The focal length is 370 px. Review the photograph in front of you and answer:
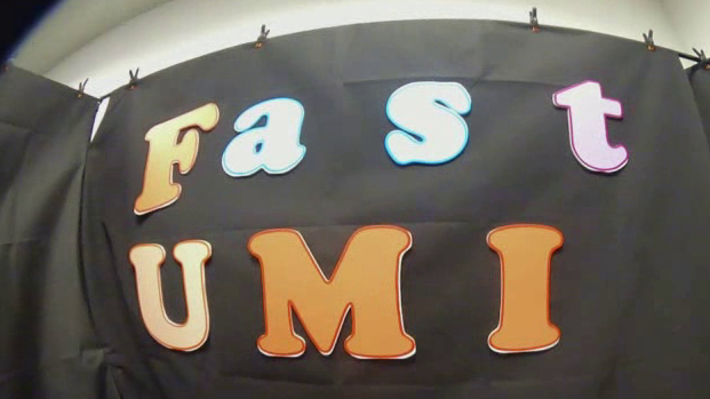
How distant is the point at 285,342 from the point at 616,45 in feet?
4.38

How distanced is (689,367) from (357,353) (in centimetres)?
86.4

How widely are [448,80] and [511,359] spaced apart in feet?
2.65

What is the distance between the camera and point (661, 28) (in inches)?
34.71

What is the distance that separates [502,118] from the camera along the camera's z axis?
85.7 cm

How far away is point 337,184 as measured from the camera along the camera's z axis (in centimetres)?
90.1

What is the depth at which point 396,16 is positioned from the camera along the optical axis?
104.5cm

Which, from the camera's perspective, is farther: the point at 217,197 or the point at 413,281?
the point at 217,197

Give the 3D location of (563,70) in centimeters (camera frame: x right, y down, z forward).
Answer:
(51.4, -44.4, 86.7)

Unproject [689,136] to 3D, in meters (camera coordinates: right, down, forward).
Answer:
(0.895, -0.285, 0.745)

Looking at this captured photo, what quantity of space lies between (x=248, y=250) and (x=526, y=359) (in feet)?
2.40

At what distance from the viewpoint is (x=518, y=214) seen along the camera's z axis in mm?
786

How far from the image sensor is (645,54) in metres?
0.85

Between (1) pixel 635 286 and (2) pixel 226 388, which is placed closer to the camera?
(1) pixel 635 286

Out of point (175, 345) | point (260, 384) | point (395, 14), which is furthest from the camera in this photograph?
point (395, 14)

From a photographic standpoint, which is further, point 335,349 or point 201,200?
point 201,200

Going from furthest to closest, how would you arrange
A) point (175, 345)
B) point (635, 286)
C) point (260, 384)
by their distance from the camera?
point (175, 345) > point (260, 384) > point (635, 286)

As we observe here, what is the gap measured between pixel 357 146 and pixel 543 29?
0.68 m

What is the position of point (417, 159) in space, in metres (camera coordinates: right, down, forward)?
(0.141, -0.109, 0.872)

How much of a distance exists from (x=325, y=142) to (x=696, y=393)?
4.075ft

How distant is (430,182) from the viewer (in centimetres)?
85.0

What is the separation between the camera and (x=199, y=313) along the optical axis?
0.92m

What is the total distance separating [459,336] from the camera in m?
0.75
